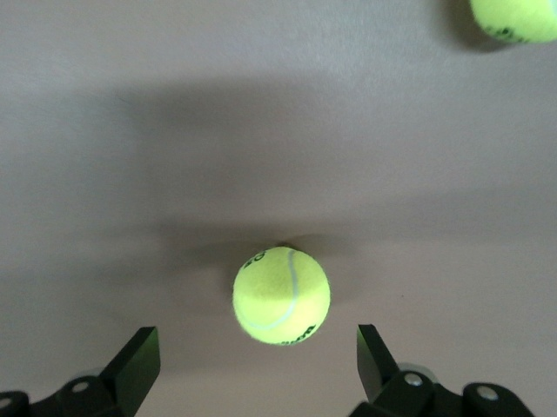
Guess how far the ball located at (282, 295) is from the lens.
The camera is 20.6 cm from the ball located at (282, 295).
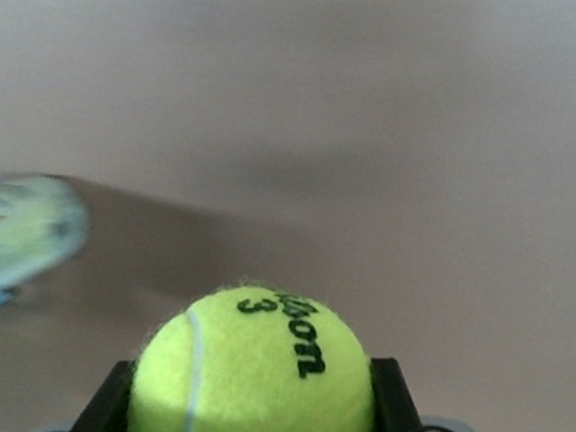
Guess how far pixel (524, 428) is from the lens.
The camera is 40.2 cm from pixel (524, 428).
